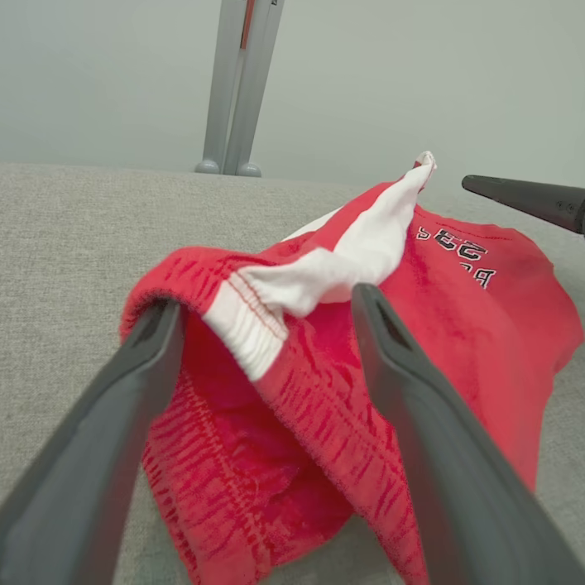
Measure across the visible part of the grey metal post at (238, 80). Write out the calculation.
Physical size ≈ 7.8 cm
Edges: (212, 77), (266, 84)
Size in pixels = sqrt((266 - 212)^2 + (84 - 77)^2) = 54 px
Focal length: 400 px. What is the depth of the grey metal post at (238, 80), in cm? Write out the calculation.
Depth = focal length * physical size / size in pixels = 400 * 7.8 / 54 = 57.8 cm
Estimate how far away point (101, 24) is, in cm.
49.2
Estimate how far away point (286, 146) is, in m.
0.66
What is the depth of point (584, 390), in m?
0.22
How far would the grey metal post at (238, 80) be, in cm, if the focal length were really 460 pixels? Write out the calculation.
Depth = focal length * physical size / size in pixels = 460 * 7.8 / 54 = 66.4 cm
